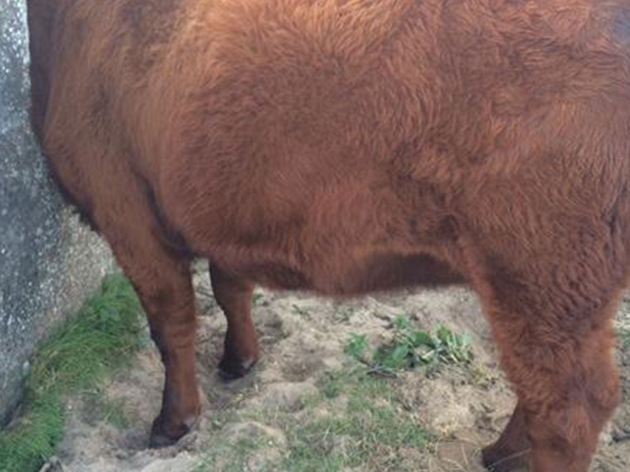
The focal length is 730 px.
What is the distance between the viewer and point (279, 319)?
386cm

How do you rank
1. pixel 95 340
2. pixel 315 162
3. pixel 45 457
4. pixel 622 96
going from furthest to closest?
pixel 95 340, pixel 45 457, pixel 315 162, pixel 622 96

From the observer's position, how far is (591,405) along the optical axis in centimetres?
224

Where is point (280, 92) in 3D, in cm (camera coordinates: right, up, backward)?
(-11, 45, -228)

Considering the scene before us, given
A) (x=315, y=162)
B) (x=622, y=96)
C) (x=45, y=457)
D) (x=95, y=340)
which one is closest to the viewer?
(x=622, y=96)

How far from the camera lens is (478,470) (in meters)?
2.84

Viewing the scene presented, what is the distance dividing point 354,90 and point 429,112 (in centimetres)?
24

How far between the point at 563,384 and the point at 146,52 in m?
1.86

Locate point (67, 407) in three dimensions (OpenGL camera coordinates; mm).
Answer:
(-1035, -720, -3107)

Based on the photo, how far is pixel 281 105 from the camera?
2286 mm

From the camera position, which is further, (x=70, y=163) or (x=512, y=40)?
(x=70, y=163)

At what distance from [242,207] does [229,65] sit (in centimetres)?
48

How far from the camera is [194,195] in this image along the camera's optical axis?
8.62ft

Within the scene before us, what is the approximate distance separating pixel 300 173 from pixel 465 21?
2.25ft

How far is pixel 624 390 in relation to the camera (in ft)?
11.0

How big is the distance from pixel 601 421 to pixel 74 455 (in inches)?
77.2

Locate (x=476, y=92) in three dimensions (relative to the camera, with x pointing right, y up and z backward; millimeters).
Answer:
(450, 399, -2006)

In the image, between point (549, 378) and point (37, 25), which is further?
point (37, 25)

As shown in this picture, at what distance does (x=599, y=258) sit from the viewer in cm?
206

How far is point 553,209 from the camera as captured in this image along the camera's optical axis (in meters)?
2.02

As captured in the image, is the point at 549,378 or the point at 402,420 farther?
the point at 402,420

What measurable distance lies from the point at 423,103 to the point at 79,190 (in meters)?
1.63

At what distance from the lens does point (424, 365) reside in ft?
11.2
